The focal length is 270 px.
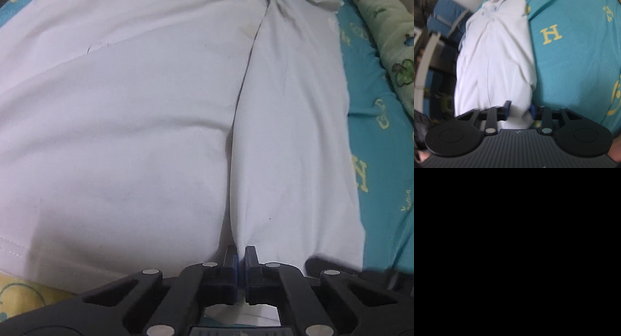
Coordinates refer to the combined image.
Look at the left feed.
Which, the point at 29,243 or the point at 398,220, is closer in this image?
the point at 29,243

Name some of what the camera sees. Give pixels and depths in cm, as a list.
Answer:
- bed [377, 138]: 39.1 cm

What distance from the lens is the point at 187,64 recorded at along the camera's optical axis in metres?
0.213

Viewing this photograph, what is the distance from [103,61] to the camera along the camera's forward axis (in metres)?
0.182

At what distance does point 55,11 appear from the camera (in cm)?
18.0

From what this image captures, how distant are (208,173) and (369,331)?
15.0 centimetres

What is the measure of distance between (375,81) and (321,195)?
1.467 ft

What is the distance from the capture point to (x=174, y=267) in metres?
0.160

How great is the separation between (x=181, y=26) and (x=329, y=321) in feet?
0.814

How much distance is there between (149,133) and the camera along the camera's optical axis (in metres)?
0.181

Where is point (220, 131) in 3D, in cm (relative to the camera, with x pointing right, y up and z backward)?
(1.0, 2.8, -20.5)

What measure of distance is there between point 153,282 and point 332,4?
0.574 m

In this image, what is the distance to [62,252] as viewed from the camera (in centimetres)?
13.4

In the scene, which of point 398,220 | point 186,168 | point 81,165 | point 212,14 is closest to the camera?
point 81,165

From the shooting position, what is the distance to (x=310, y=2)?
0.399 metres

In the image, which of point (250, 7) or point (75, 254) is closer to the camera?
point (75, 254)

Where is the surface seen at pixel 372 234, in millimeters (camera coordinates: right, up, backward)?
(205, -81, -283)

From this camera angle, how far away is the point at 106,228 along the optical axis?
0.490 ft
